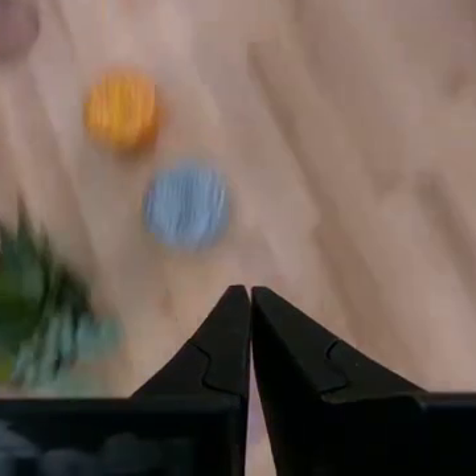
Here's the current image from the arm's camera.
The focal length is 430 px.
[request] What does the orange patterned puck at (122, 107) measure across (mm)?
[reply] About 58 mm.
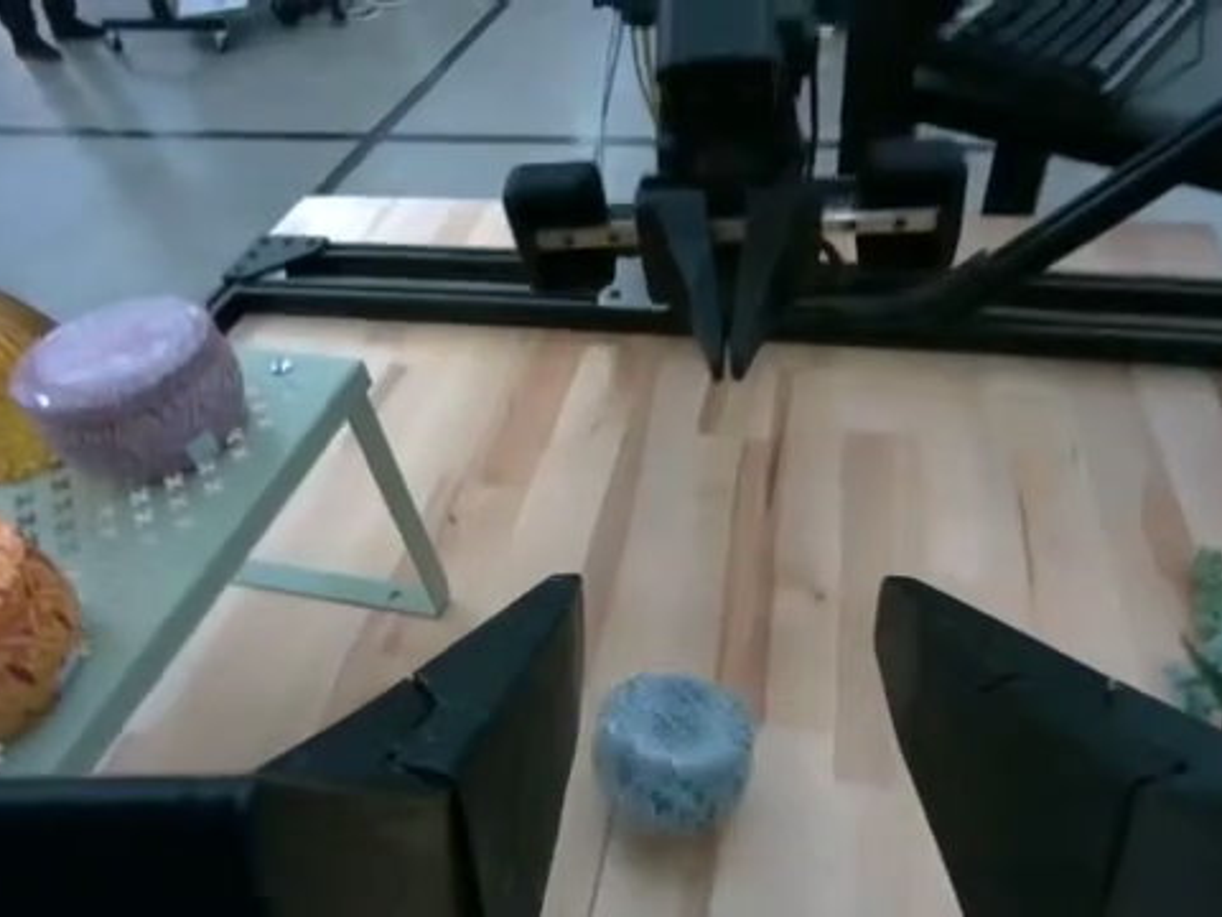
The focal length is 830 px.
[request] What does the purple puck measure across (mm)?
[reply] About 60 mm.
